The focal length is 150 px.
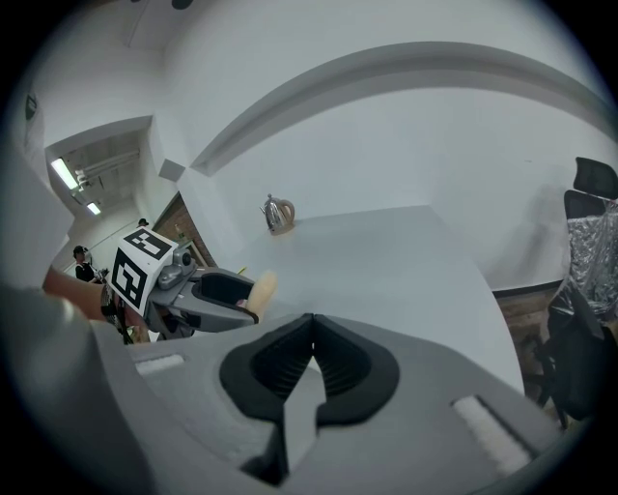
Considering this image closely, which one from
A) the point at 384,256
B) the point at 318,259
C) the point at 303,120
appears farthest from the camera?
the point at 303,120

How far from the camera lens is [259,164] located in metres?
0.89

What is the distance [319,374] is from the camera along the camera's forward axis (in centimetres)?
19.0

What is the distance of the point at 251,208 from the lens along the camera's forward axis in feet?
3.70

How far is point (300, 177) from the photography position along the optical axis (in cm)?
83.8

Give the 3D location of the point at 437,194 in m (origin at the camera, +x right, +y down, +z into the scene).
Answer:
(0.639, -0.245, 0.593)

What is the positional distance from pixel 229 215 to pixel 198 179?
44.2 cm

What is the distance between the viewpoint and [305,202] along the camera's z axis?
91.9 cm

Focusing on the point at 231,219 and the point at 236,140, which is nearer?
the point at 236,140

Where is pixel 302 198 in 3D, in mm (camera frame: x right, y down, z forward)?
(-62, -282, 912)

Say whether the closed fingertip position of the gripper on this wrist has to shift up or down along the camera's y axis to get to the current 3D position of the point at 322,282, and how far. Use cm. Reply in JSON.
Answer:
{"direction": "down", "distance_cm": 5.7}

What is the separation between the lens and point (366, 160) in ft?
2.15

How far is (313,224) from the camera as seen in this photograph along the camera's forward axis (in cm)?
83.3

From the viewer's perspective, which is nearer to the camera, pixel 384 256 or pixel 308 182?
pixel 384 256

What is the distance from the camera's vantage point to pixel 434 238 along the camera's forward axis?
404 mm

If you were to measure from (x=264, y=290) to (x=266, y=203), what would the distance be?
76.2 cm

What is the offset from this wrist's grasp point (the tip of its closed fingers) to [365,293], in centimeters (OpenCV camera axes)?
(13.0, 6.4, 21.3)

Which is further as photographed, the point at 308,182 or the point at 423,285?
the point at 308,182

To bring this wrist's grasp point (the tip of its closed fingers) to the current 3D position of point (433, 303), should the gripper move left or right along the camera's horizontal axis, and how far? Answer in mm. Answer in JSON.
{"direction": "right", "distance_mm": 252}

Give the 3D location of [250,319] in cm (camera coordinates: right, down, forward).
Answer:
(-6.8, 8.4, 14.4)

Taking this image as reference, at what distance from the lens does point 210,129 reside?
2.320ft

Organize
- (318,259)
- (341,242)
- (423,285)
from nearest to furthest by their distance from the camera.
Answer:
(423,285) → (318,259) → (341,242)

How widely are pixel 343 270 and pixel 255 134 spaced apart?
0.97 metres

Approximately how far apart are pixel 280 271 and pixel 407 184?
2.377 ft

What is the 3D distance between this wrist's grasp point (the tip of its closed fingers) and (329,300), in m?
0.25

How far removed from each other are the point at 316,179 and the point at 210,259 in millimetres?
2193

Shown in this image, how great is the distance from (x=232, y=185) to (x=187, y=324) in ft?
4.03
